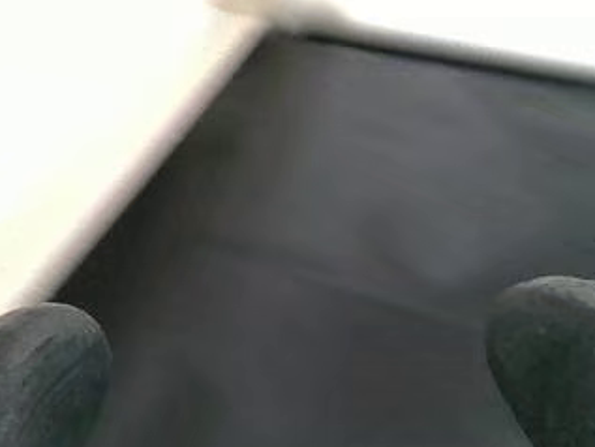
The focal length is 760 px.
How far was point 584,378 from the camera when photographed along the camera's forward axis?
0.083 meters

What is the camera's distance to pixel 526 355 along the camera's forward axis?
3.73 inches

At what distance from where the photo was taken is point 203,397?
0.654 feet

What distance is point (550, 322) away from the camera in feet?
0.297
